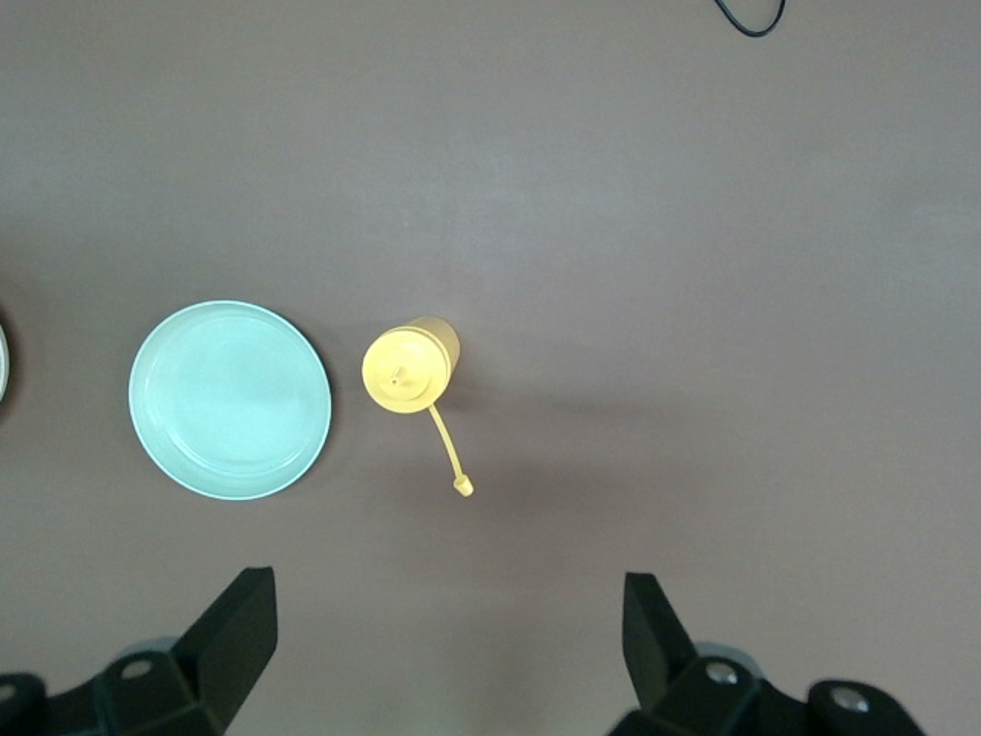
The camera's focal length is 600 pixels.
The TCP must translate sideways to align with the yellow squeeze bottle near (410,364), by 4.6 cm left.
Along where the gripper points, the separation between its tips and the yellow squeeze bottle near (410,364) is 26.3 cm.
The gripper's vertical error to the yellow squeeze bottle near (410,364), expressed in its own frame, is 3.4 cm up.
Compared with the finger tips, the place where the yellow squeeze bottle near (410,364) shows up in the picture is higher.
